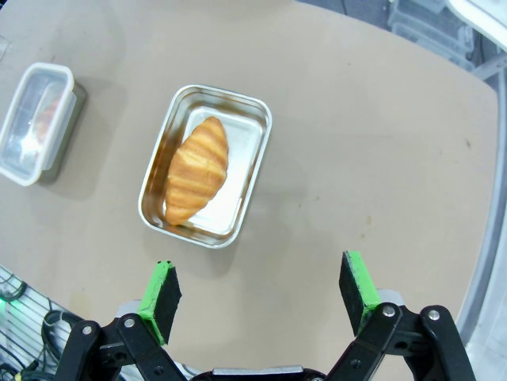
The bread at pixel column 198, row 167 is roughly 7.0 cm across.
The span of the bread at pixel column 198, row 167 along its longest direction is 11.8 cm.
By my estimate, the bread at pixel column 198, row 167 is 33.6 cm from the camera.
The segment joining the bread at pixel column 198, row 167 and the container at pixel column 48, row 95 has a length of 33.5 cm.
